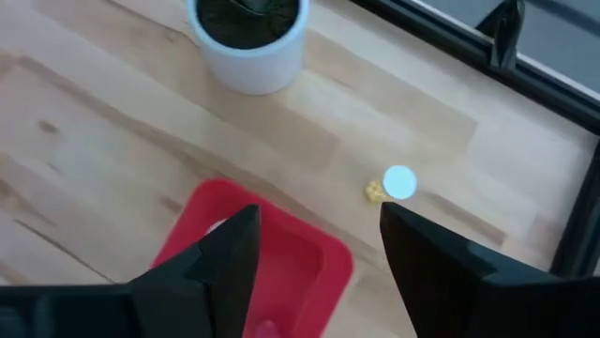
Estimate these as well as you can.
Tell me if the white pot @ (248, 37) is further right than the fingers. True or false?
False.

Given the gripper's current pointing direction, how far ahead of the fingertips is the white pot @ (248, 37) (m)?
Around 0.170 m forward.

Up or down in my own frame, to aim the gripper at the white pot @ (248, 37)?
Shift up.

